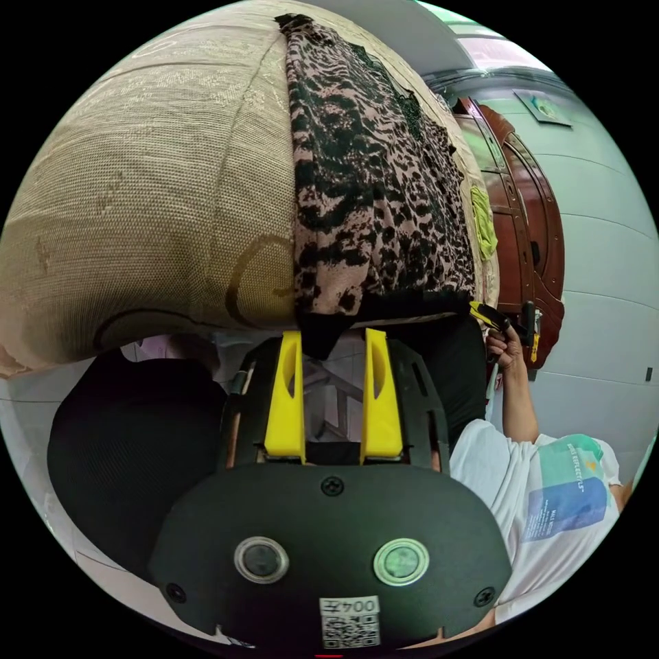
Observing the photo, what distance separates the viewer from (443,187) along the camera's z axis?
35.7cm

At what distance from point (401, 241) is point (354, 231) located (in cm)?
9.5

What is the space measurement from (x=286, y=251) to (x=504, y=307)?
1550mm

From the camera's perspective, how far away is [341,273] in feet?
0.502

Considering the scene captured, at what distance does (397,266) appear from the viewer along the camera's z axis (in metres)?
0.206

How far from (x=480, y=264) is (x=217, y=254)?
3.967 ft

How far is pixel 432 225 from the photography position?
252 millimetres

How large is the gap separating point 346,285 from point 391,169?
0.183 m

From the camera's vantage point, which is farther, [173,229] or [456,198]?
[456,198]

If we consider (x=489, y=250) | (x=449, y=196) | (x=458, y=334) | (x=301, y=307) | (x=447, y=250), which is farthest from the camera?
(x=489, y=250)

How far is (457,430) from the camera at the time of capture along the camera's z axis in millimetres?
382

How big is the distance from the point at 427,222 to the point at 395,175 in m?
0.093

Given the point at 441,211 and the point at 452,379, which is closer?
the point at 441,211

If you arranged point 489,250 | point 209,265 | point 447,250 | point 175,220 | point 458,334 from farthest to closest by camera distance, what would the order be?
point 489,250
point 458,334
point 447,250
point 209,265
point 175,220

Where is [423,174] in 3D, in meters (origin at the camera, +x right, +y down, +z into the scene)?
(0.193, -0.339, 0.296)

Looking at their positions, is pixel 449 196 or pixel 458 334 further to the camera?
pixel 458 334

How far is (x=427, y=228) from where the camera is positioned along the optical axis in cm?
24.6

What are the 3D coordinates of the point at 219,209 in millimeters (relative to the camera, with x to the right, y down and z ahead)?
(-68, -75, 89)

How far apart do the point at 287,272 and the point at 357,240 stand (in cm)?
6.3

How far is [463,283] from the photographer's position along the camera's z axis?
0.449 meters

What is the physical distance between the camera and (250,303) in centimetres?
15.3

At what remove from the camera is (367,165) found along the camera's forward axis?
14.8 centimetres

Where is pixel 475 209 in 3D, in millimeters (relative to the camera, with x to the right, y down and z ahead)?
(909, -798, 867)
